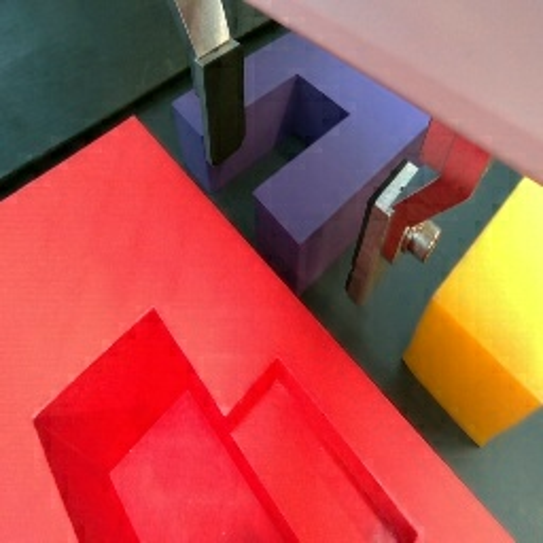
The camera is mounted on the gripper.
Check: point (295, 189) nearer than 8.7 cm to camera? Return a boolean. False
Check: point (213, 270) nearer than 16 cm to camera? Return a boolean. True
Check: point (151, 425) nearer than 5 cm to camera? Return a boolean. False
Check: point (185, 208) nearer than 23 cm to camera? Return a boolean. True
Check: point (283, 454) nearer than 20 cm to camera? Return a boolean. True
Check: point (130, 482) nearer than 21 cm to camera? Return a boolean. True
